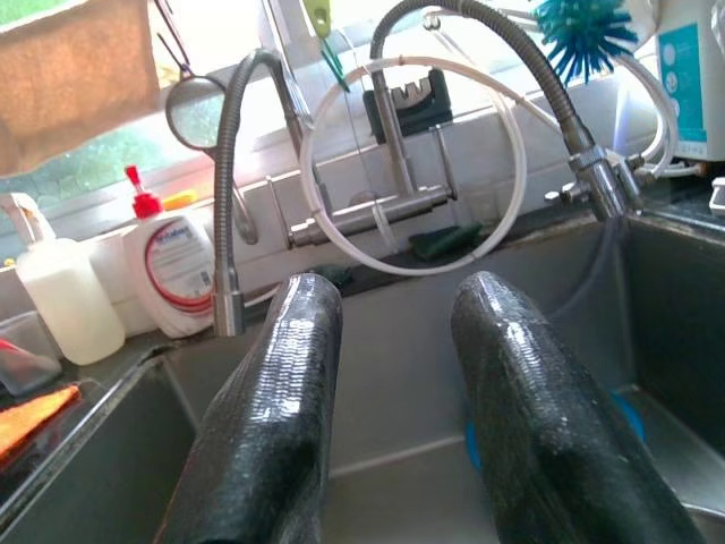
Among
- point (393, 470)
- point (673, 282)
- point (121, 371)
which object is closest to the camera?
point (673, 282)

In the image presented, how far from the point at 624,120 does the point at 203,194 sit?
0.48 meters

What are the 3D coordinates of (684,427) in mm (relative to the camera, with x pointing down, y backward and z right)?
(157, -430, 309)

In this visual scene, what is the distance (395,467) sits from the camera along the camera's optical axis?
1.668ft

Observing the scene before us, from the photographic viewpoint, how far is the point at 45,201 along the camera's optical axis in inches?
23.32

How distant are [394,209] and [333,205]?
0.08 m

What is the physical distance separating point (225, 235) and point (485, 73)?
27.4cm

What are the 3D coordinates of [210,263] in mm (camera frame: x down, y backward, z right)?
(-3, -491, -171)

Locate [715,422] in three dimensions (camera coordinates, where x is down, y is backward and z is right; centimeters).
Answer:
(13.7, -38.8, 30.5)

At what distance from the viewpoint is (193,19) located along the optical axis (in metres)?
0.49

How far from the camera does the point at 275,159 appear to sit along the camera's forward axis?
21.17 inches

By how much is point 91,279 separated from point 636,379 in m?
0.62

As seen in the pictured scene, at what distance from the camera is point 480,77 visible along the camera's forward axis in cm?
41.3

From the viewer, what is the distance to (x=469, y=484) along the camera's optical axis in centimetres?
45.6

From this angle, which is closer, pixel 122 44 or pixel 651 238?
pixel 651 238

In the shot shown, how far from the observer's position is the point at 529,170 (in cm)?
49.7

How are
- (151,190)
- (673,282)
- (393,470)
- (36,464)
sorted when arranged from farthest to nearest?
(151,190), (393,470), (673,282), (36,464)

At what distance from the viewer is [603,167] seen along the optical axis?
306mm

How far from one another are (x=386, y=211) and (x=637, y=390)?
341 mm

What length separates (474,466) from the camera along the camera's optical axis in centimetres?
47.5

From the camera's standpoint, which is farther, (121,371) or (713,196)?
(121,371)

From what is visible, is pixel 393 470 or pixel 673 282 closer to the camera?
pixel 673 282

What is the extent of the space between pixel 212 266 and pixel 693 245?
17.76 inches
